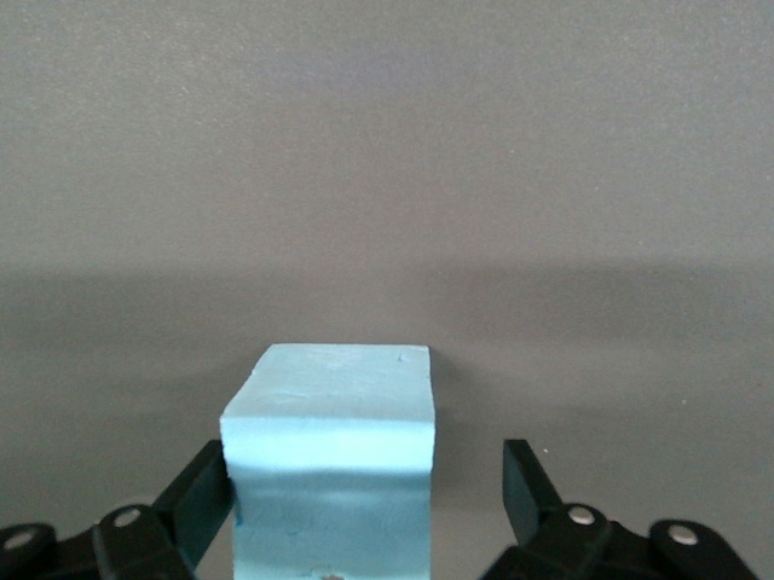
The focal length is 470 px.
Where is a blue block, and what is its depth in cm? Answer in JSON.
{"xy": [329, 425], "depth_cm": 12.9}
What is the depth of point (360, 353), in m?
0.17
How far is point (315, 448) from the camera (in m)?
0.13
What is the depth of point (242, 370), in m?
0.19
